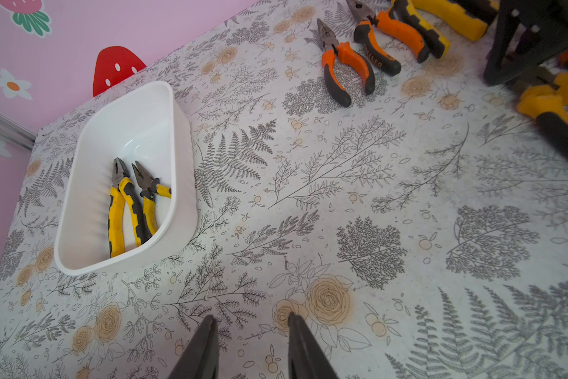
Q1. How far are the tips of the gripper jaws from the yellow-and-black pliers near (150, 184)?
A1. The yellow-and-black pliers near (150, 184) sits 26.6 cm from the gripper's fingertips.

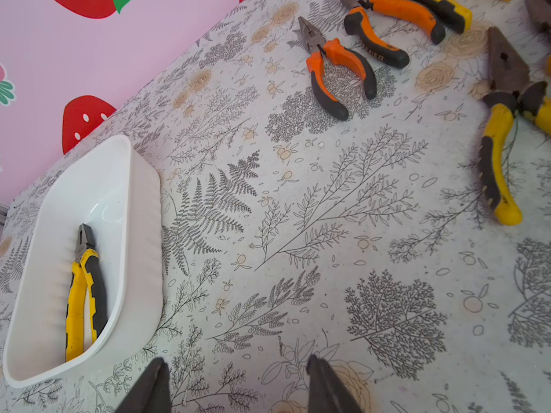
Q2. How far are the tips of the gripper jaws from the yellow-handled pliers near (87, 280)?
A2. The yellow-handled pliers near (87, 280) sits 30.2 cm from the gripper's fingertips.

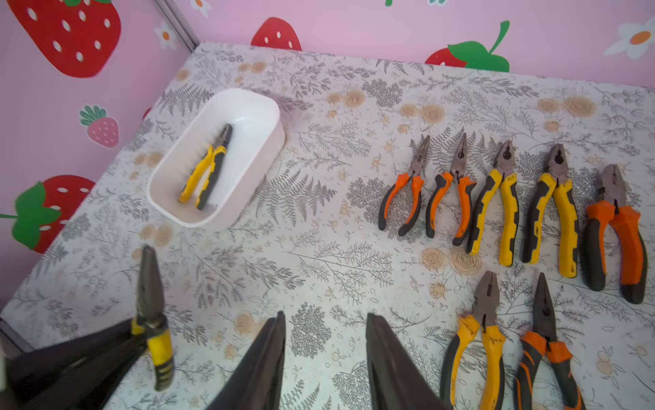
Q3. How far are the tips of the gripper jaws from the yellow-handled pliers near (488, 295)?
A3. The yellow-handled pliers near (488, 295) sits 27.6 cm from the gripper's fingertips.

